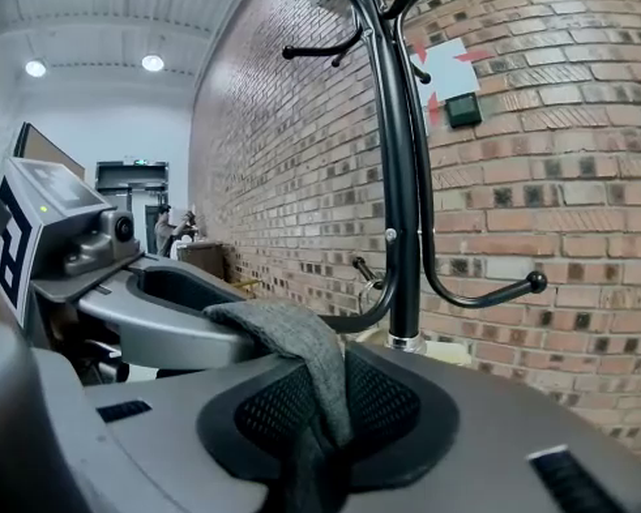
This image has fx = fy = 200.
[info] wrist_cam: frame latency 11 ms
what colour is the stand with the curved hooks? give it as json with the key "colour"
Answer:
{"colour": "black"}
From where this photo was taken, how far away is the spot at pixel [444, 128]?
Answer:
About 42.0 cm
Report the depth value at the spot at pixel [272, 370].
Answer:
About 7.9 cm
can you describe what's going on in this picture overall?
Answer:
it's a wide-angle indoor view with grey robot or gripper hardware up close and a grey cloth draped over a dark textured part. a black stand with curved hooks rises in front of a long wall on the right. in the background on the left there's a person near a doorway, under ceiling lights.
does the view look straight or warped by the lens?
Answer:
warped, like a fisheye lens
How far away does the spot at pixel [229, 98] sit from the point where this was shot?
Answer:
About 169.5 cm
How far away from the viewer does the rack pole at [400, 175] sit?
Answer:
About 16.9 cm
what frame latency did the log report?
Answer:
the log reported a frame latency of 11 ms.
